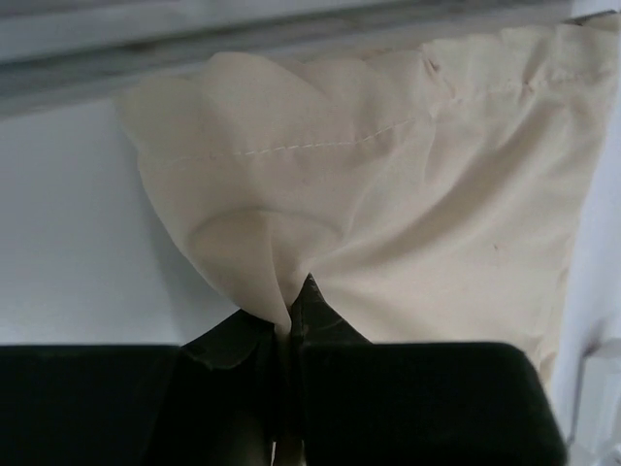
Tell me if the spot seen at column 368, row 205 is beyond 7 cm from the camera. (Y/N) Answer: Y.
What's the z-distance of pixel column 107, row 73 from the camera? Answer: ~10.9 cm.
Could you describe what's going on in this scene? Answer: A dark gripper at the bottom of the view is pinching a piece of cream-coloured cloth, which bunches into folds where it is held. The cloth has a line of stitching near its upper edge and lies against a pale surface. A greyish strip runs across the top, and something clear or whitish is partly visible at the lower right.
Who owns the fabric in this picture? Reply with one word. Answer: Unknown
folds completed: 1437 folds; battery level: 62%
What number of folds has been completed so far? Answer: So far, 1437 folds have been completed.
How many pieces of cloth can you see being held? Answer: Just one
